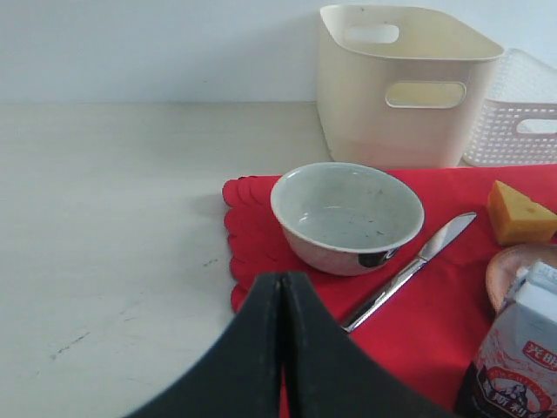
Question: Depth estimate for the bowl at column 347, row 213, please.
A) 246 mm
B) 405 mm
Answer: B)

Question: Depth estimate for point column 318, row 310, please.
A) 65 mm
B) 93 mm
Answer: B)

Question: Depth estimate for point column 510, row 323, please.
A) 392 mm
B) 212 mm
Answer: B)

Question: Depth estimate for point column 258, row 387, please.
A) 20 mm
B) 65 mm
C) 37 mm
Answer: B)

